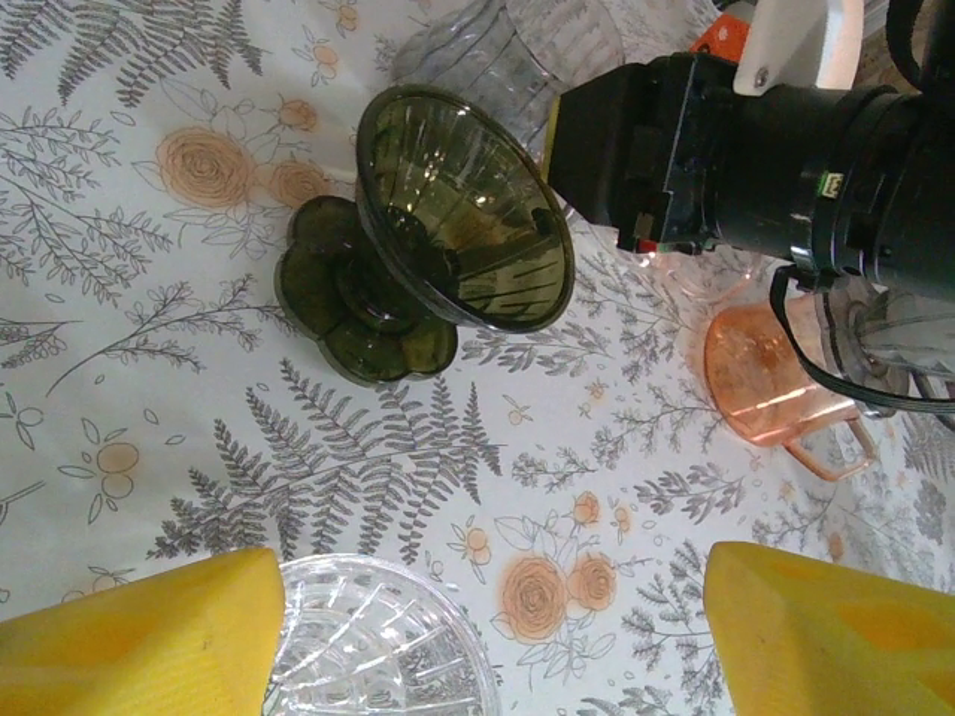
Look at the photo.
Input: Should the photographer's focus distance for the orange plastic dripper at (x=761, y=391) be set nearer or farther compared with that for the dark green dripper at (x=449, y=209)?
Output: Farther.
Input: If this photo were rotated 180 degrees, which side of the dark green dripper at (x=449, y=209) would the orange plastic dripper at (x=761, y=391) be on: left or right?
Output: Left.
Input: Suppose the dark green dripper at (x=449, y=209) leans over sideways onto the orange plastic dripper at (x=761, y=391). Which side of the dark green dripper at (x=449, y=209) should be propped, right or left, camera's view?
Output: Right.
